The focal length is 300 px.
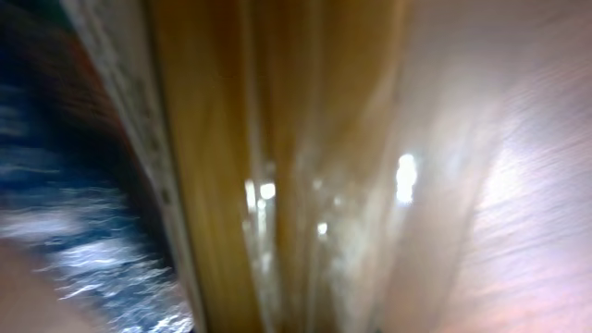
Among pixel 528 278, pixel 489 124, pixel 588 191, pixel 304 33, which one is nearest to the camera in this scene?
pixel 304 33

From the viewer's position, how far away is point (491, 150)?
0.532 ft

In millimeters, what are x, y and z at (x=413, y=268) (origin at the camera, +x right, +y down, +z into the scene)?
(85, 73, 212)

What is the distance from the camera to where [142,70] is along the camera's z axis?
14.1 cm

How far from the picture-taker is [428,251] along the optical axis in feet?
0.666

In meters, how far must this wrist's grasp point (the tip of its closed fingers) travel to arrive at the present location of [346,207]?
0.095

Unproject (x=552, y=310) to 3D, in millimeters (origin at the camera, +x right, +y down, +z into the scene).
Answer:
(206, 115, 237)

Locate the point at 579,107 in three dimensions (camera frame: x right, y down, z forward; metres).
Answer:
(0.144, -0.029, 0.149)

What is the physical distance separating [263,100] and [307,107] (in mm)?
23

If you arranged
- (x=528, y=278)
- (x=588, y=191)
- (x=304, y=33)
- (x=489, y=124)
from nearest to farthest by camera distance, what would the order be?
(x=304, y=33), (x=489, y=124), (x=588, y=191), (x=528, y=278)

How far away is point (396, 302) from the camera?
9.16 inches

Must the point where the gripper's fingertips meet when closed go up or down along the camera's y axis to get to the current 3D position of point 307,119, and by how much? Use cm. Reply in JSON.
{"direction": "up", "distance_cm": 5.8}

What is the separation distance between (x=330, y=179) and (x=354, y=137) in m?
0.029

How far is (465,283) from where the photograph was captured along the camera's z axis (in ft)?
0.724

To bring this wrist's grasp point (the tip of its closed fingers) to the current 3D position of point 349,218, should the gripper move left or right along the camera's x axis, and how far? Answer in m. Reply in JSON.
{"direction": "right", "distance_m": 0.035}

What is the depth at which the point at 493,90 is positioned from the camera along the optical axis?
14.5 cm

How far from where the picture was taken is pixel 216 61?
140 millimetres

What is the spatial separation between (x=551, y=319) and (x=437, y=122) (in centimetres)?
22.0

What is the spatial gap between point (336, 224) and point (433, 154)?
71 millimetres

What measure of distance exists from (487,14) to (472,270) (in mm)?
170

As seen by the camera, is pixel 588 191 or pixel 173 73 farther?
pixel 588 191

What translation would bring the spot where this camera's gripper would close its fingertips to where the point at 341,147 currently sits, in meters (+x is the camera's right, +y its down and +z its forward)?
(0.026, -0.045, 0.068)

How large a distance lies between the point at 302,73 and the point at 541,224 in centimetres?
18.1

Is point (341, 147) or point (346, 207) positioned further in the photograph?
point (346, 207)

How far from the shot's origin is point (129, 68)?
14.0 cm

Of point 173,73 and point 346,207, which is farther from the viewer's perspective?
point 346,207

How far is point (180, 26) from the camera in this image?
131 mm
